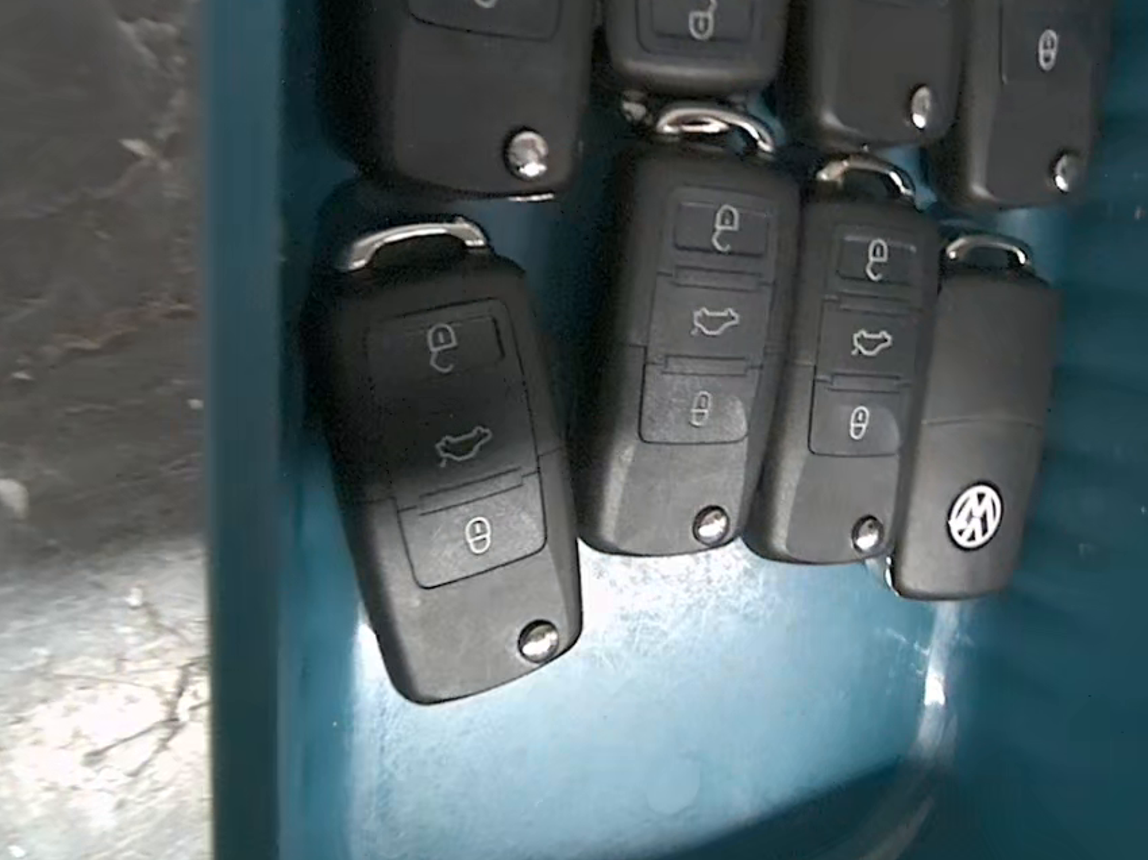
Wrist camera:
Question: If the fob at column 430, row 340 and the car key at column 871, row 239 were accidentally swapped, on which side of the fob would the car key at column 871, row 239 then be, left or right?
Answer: left

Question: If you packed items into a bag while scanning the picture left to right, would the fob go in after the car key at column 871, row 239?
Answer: no

